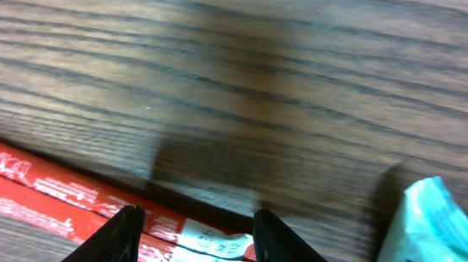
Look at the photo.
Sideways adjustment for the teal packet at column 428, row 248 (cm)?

right 6.0

